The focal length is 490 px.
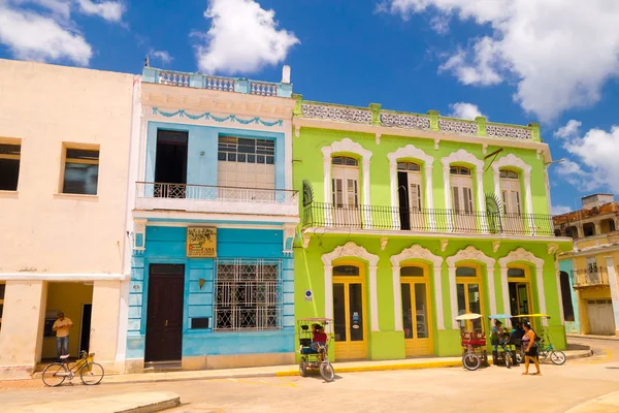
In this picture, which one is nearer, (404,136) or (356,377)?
(356,377)

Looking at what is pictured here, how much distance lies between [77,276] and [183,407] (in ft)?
21.8

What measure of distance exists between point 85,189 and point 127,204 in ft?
4.95

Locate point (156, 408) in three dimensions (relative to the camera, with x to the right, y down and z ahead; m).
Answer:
(-2.72, 3.58, 8.77)

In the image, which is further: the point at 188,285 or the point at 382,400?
the point at 188,285

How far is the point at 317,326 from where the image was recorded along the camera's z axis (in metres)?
13.7

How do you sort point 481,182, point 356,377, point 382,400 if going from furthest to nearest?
point 481,182
point 356,377
point 382,400

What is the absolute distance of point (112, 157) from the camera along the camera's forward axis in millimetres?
15039

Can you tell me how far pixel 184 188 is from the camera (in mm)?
15234

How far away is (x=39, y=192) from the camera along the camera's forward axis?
1435cm

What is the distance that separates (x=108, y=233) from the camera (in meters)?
14.6

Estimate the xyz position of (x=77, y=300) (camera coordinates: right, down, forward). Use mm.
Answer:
(-7736, 3153, 16516)

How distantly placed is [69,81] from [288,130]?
6942 mm

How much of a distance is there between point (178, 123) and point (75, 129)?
9.97 feet

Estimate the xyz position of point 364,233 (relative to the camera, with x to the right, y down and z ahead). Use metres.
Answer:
(1.80, 0.89, 16.14)

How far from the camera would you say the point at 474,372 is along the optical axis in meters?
14.0

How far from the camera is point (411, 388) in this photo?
11.1m

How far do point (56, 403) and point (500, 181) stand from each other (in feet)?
54.4

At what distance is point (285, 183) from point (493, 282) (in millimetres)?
8515

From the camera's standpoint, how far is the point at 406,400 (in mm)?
9625

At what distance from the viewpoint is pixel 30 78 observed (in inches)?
586

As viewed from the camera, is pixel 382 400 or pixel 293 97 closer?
pixel 382 400

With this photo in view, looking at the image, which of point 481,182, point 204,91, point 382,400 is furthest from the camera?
point 481,182
